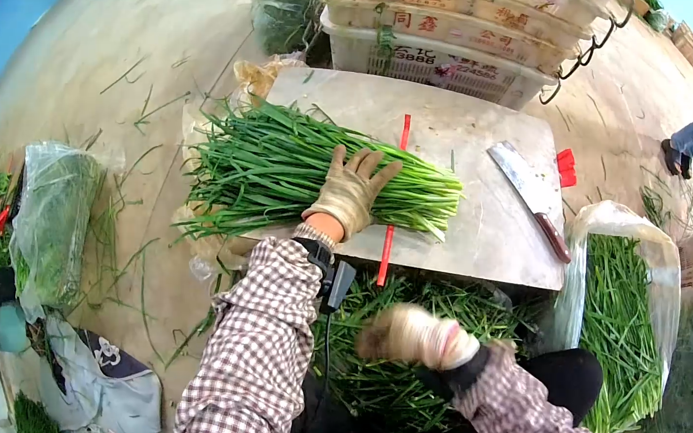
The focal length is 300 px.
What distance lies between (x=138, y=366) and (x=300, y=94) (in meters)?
0.948

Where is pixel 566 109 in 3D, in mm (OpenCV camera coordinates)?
(1006, -542, 1073)

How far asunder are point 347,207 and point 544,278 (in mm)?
404

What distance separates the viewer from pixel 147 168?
0.940 meters

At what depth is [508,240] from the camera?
1.664 feet

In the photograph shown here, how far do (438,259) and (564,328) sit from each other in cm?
32.0

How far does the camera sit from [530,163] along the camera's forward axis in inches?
22.52

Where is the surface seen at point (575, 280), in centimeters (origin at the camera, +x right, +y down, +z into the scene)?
(46.5, 11.9, 47.3)

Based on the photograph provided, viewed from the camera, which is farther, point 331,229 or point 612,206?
point 612,206

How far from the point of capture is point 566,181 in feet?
1.832

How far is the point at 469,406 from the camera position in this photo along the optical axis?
28.8cm

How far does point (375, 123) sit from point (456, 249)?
298mm

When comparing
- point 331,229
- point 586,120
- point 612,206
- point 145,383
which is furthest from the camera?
point 586,120

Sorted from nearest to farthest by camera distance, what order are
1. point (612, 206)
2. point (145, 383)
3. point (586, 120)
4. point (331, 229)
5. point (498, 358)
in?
point (498, 358)
point (331, 229)
point (612, 206)
point (145, 383)
point (586, 120)

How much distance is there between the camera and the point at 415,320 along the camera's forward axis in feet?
1.167

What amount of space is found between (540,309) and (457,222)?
304mm

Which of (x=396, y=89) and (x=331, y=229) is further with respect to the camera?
(x=396, y=89)

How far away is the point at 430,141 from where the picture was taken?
0.579m

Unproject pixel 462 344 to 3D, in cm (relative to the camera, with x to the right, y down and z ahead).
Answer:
(14.0, 15.4, 32.2)

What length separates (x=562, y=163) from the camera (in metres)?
0.570

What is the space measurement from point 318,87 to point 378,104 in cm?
14.1

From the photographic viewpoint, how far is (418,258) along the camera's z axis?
50.2cm
